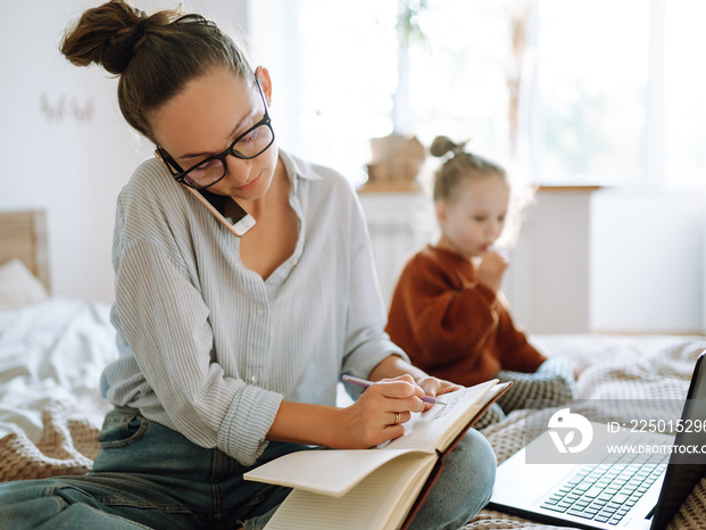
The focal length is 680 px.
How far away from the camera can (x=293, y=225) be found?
1.08 m

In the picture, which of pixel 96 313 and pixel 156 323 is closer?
pixel 156 323

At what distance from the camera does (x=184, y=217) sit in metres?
0.94

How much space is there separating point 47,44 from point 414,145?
1.52 metres

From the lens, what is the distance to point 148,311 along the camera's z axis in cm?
86

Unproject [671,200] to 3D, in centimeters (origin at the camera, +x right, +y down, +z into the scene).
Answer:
(169, -34, 362)

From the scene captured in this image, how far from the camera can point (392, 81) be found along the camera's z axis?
329 cm

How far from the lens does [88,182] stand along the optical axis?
280 cm

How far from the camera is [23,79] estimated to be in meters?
2.41

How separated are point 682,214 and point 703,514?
3.16 m

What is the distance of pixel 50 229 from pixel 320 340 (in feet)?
6.28

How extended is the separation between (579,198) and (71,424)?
227cm

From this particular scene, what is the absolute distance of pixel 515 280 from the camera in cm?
296

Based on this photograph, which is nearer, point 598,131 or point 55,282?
point 55,282

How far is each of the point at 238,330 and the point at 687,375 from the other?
100 centimetres

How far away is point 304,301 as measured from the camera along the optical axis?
1032 mm

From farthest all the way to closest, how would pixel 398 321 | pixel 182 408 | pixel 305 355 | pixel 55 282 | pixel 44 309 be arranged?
pixel 55 282, pixel 44 309, pixel 398 321, pixel 305 355, pixel 182 408

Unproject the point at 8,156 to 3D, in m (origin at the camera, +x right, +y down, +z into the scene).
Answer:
(-1.20, -0.38, 2.34)

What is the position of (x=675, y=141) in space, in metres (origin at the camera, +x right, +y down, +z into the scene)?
(1.71, -0.65, 3.61)

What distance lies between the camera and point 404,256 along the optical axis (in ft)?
10.2

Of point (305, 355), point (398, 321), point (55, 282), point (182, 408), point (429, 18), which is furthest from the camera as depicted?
point (429, 18)

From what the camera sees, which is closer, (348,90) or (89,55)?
(89,55)

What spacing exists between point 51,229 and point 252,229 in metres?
1.87
